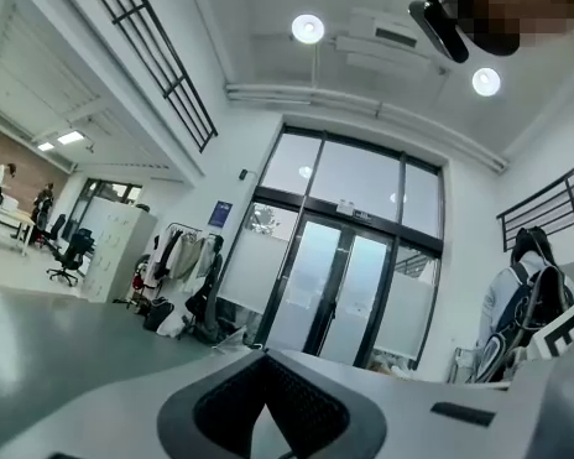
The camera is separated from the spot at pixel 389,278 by 2.9 meters.
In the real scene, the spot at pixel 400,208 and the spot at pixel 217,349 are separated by 3.9 meters, point to point.
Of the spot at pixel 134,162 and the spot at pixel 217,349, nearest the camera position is the spot at pixel 217,349.
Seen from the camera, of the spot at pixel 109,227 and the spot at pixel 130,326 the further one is the spot at pixel 109,227.
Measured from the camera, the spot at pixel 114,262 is 2.3 meters away.
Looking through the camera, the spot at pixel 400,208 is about 3.3 meters away.
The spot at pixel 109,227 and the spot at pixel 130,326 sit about 2.1 meters from each other.
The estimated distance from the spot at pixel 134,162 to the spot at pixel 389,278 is 5.4 meters.
